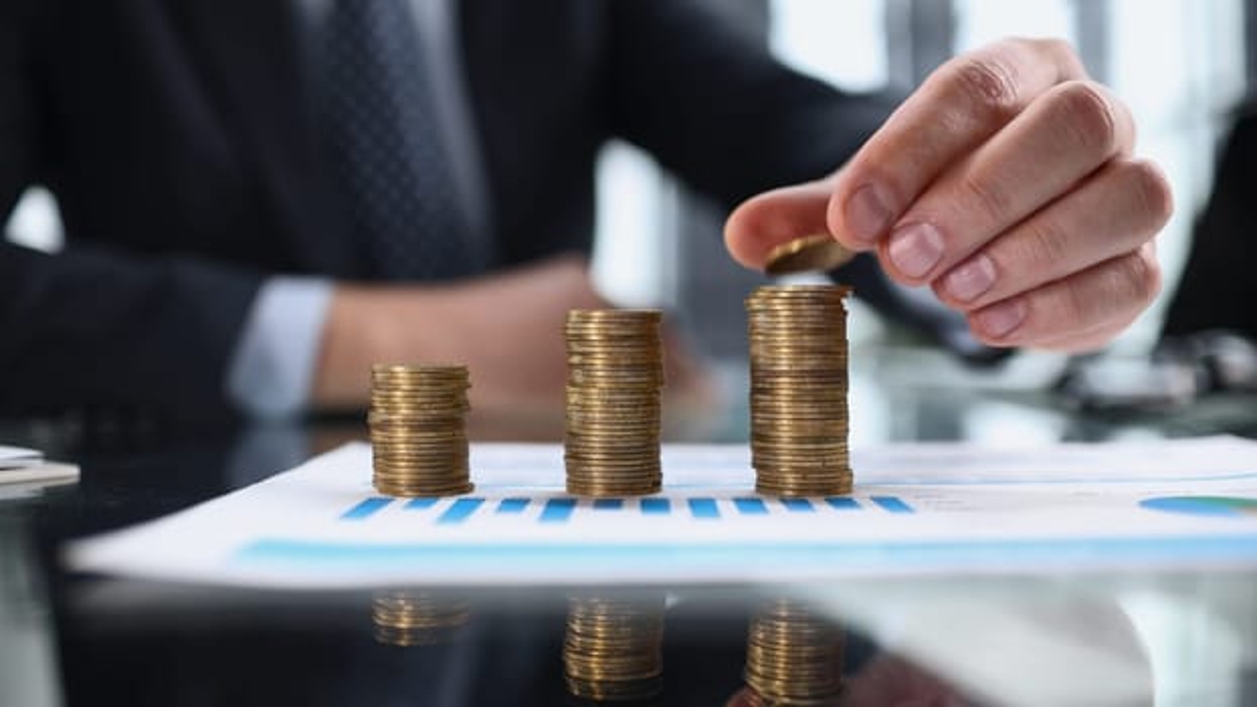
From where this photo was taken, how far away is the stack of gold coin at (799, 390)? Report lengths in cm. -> Around 34.6 cm
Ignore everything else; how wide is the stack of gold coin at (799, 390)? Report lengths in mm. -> Around 20 mm
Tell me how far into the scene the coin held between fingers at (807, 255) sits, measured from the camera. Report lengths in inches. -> Around 15.3 in
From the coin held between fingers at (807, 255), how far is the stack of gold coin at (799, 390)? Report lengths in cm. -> Around 5.3 cm
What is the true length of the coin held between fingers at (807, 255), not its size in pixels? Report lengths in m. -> Around 0.021 m
